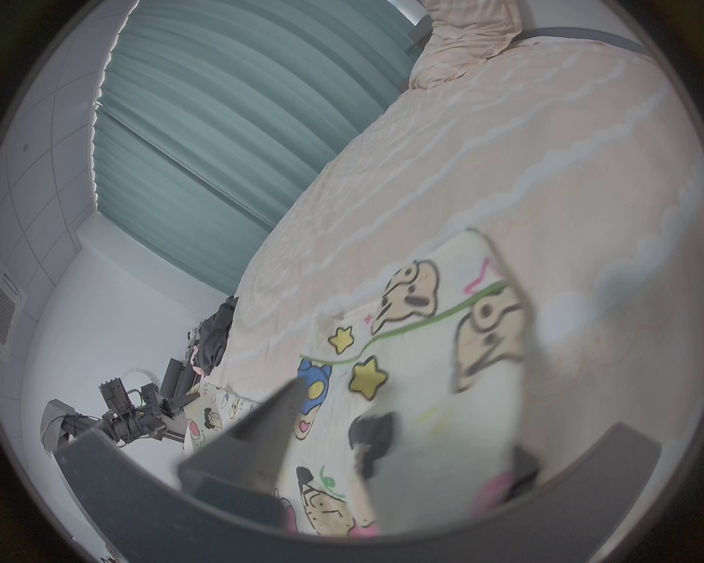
The photo places pixel (315,174) at a depth of 47.8 inches.
The z-distance from the camera to pixel (188,270) is 78.8 inches.
The z-distance from the camera to pixel (466,225) is 4.1 inches.
The z-distance from the camera to pixel (277,164) is 45.2 inches.
The camera is separated from pixel (478,228) by 3.8 inches.
